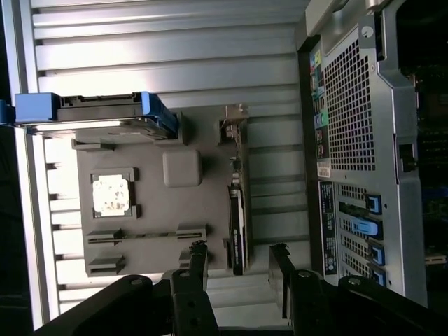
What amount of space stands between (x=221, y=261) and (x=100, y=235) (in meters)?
0.152

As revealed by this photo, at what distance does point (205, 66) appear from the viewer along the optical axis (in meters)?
0.353

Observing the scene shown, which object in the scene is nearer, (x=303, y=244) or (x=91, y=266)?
(x=91, y=266)

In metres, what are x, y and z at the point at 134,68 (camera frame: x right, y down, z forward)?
(-0.115, -0.132, 0.353)

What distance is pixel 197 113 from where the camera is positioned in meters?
0.352

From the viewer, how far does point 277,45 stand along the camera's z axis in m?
0.352

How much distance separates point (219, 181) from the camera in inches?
13.92

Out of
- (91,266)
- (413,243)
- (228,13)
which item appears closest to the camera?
(413,243)

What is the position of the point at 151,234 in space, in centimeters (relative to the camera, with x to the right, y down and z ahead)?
(-8.9, 7.9, 34.2)

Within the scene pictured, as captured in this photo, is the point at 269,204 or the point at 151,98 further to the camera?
the point at 269,204

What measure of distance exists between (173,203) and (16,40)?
28.8cm

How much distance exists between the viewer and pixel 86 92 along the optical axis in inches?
13.89

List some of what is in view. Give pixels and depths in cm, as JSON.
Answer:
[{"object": "open grey metal computer case", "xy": [363, 140], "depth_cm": 23.3}, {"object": "gpu", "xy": [238, 217], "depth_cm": 27.7}, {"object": "grey moulded parts holder", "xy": [204, 207], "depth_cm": 35.4}, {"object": "square silver processor chip", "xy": [110, 195], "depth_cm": 33.5}]

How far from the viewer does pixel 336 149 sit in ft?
0.945

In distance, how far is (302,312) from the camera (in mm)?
80

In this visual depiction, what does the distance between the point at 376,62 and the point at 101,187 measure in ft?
1.020

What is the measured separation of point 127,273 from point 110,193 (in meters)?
0.106

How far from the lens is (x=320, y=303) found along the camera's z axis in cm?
8.4
